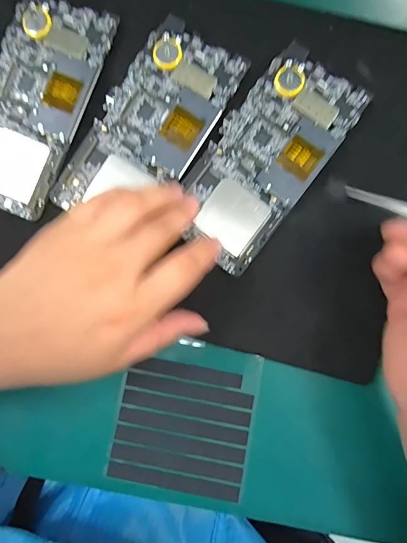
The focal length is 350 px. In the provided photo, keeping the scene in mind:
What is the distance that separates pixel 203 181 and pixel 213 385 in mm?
146

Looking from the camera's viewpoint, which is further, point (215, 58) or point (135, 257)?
point (215, 58)

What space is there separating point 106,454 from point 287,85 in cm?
28.3

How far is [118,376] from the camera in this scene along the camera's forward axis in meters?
0.25

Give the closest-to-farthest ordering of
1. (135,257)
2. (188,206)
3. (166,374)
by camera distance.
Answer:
(135,257), (188,206), (166,374)

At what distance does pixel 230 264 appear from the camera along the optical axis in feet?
0.81

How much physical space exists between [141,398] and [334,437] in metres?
0.14

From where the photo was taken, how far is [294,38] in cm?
24.6

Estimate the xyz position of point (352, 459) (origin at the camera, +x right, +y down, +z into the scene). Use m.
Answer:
(0.097, 0.123, 0.231)

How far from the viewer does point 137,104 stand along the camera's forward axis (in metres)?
0.25

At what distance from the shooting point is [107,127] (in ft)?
0.82

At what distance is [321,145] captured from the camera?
24.1 cm

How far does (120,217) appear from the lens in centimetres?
19.7

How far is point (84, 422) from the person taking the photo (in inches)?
9.65

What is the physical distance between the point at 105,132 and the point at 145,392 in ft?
0.61

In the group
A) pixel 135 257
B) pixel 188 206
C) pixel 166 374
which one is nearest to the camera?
pixel 135 257

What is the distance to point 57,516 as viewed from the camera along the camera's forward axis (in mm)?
279

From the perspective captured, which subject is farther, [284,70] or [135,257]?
[284,70]

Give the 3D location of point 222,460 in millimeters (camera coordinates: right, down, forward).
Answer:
(13, 131, 244)

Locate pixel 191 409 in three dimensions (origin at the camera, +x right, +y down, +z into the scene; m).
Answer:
(-0.008, 0.099, 0.252)

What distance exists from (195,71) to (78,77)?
0.08m

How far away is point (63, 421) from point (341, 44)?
328 millimetres
